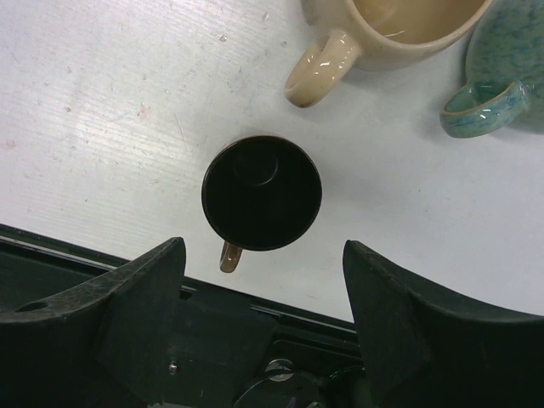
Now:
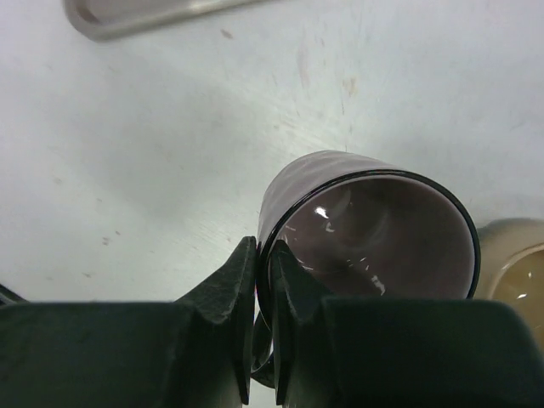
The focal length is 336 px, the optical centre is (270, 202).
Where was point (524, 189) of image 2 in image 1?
out of view
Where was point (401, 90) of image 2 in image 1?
out of view
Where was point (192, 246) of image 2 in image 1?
out of view
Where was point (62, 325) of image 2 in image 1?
on the gripper
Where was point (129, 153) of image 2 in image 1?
out of view
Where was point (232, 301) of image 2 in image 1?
on the gripper
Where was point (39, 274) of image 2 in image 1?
out of view
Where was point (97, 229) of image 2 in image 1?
out of view
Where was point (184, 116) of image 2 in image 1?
out of view
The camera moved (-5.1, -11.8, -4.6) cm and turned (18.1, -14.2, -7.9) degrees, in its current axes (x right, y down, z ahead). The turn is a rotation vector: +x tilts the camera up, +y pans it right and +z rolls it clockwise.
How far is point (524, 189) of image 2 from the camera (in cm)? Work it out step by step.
Match in image 1: out of view, so can't triangulate
Depth ≈ 27.4 cm
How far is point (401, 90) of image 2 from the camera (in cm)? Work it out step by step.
Match in image 1: out of view, so can't triangulate
Depth ≈ 28.8 cm
